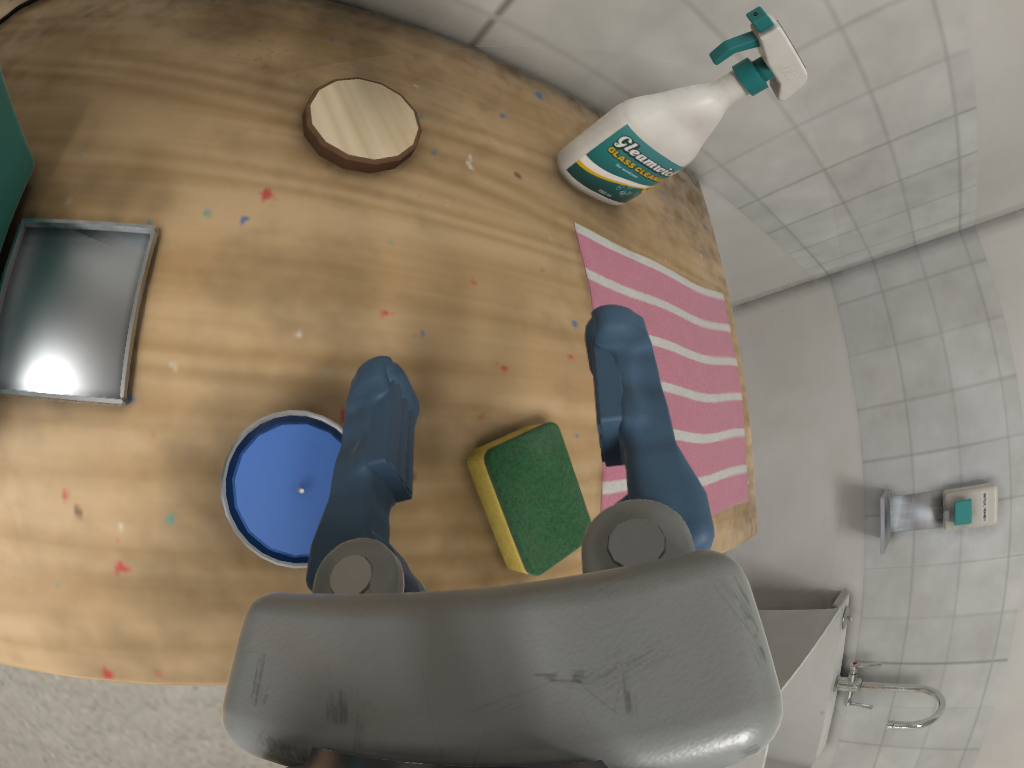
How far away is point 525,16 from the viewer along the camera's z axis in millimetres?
346

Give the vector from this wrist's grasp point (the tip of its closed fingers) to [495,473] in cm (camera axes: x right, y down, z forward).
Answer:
(-0.6, 6.2, 14.4)

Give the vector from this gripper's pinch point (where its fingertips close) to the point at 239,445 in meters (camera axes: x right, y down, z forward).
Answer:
(-0.106, 0.031, 0.026)

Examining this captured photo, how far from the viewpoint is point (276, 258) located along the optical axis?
240 mm

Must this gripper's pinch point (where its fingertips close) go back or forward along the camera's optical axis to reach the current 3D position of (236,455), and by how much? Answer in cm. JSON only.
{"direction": "forward", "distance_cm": 4.1}

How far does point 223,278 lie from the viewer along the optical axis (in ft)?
0.715

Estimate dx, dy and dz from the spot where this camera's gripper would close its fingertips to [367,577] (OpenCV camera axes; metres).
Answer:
(-0.021, 0.040, -0.055)

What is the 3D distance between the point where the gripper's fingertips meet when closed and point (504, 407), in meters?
0.198

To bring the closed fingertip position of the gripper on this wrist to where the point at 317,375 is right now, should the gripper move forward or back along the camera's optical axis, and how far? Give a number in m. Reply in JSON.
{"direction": "forward", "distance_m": 0.122}

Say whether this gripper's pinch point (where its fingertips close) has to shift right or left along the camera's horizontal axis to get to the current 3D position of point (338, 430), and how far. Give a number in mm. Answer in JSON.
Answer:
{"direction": "left", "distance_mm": 67}

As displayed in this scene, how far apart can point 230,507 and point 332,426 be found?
0.056 meters

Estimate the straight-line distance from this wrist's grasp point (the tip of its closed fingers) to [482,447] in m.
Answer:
0.175

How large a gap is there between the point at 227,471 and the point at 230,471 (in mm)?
25

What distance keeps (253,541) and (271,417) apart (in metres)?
0.053

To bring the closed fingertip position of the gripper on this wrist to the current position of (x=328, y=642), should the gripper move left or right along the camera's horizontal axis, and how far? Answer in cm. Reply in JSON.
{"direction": "left", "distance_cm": 1.9}

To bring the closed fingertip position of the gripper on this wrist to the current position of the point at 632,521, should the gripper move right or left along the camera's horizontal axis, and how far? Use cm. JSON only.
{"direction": "right", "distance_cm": 2.4}

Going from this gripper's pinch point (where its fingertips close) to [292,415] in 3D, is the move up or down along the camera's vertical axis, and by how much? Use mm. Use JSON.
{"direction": "down", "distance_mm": 18}

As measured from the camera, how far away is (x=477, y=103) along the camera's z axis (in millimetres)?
370

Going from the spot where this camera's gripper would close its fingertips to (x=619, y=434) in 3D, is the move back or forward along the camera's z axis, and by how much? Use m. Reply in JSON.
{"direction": "back", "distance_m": 0.036}

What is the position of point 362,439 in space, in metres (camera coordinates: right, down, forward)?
(-0.036, 0.013, 0.099)
